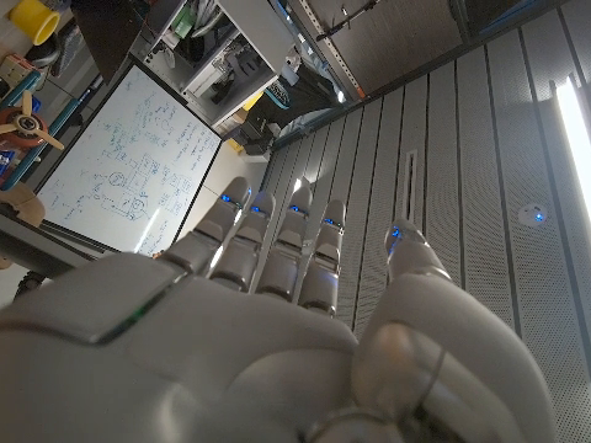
- Given pixel <85, 68> and pixel <527, 87>, return the one closer to the camera. Use a full sentence.
- Checking pixel <85, 68> against pixel <527, 87>, the one with less depth is pixel <527, 87>.
- Tell me the distance from the camera to pixel <96, 23>. Use a full sentence.
- As far as I can tell, pixel <96, 23> is 83 centimeters from the camera.
- Judge whether pixel <250, 131> lies more than 100 centimeters away from the camera. Yes or no?
- Yes.
- Determine whether pixel <235, 75> or pixel <432, 128> is closer to the camera. Use a full sentence.
- For pixel <235, 75> versus pixel <432, 128>, closer to the camera is pixel <432, 128>.
- does pixel <402, 149> exceed 100 centimeters in distance from the camera
Yes or no?
- Yes.
- Length of the straight line joining pixel <402, 149> and pixel <85, 68>? Tell me briefly.
- The 3D distance between pixel <402, 149> and pixel <85, 68> comes to 241 centimeters.
